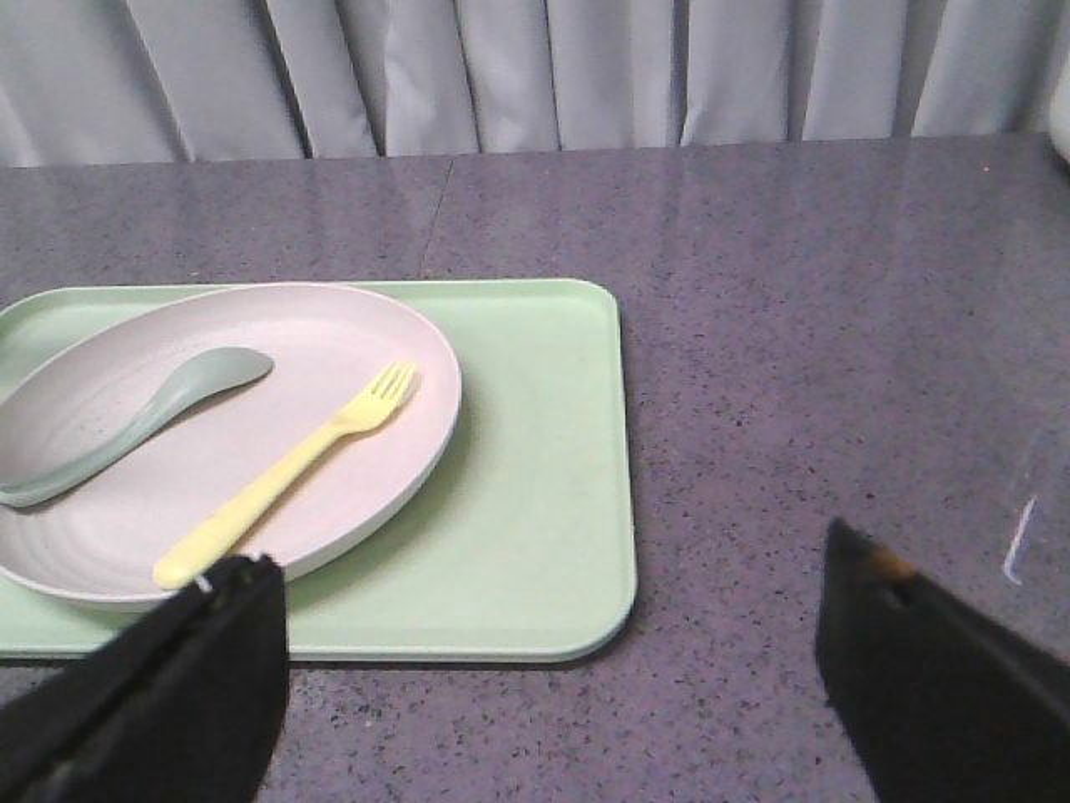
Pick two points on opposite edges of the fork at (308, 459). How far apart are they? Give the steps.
True size: about 16.3 cm
Opposite edges: (160, 585), (415, 369)
Apparent size = sqrt((415 - 160)^2 + (585 - 369)^2) = 334 px
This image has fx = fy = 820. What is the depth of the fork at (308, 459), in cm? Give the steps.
Distance from the camera = focal length * true size / apparent size = 820 * 16.3 / 334 = 40.0 cm
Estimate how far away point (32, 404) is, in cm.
40.9
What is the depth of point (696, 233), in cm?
57.1
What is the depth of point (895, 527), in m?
0.352
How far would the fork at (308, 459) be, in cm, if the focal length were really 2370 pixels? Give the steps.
Distance from the camera = focal length * true size / apparent size = 2370 * 16.3 / 334 = 115.7 cm
